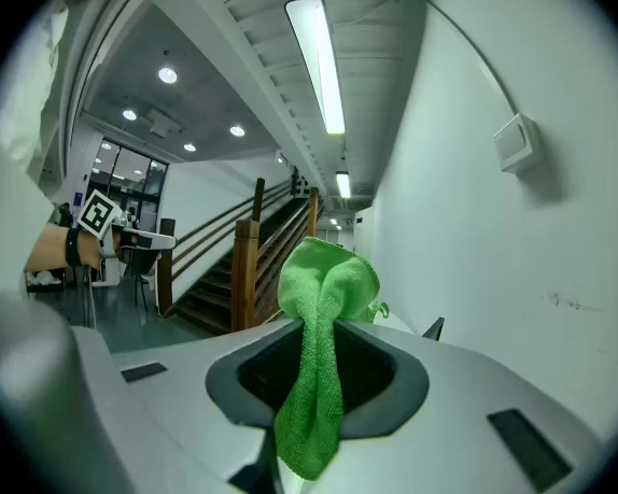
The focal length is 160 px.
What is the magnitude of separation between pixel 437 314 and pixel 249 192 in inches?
143.21

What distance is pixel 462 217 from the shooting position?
14.63 inches

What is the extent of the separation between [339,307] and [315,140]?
7.885 ft

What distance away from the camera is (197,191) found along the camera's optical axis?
2140mm

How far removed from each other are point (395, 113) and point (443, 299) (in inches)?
62.37

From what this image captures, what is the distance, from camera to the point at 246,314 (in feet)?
4.363

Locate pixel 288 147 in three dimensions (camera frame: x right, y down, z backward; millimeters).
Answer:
(-283, -1254, -1859)

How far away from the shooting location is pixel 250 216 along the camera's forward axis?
134.08 inches

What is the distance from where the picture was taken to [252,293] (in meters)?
1.414

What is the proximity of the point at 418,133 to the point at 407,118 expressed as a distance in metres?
0.301

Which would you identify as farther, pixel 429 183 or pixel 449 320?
pixel 429 183

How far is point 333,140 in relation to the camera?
1.931 m

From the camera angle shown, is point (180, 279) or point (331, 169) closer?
point (180, 279)

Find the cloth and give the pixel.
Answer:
[320,346]

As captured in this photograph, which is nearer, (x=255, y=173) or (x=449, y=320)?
(x=449, y=320)

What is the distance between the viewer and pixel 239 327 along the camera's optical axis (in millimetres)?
1341

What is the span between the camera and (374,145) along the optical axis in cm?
190.1

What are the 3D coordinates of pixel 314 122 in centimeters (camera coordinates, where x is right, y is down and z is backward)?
(4.7, -146.3, -160.8)
